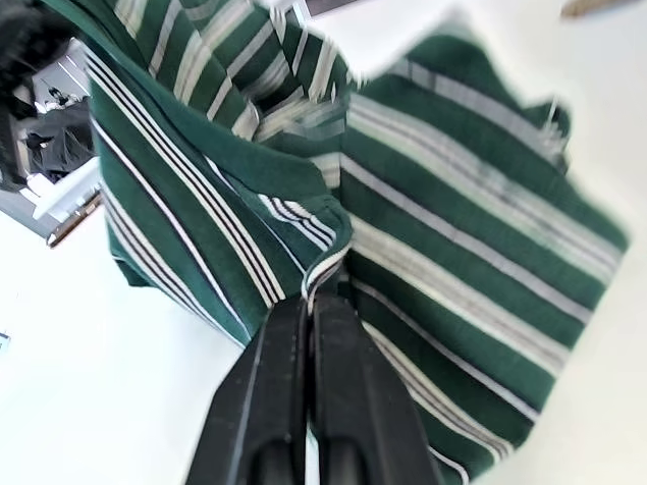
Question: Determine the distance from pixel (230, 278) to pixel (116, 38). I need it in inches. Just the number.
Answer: 4.8

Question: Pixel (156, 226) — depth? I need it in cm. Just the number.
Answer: 13.6

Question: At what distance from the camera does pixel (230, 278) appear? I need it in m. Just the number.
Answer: 0.127

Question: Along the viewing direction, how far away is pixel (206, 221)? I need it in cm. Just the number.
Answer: 13.2

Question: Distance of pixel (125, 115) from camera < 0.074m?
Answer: No.

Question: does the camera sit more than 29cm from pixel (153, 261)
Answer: No.

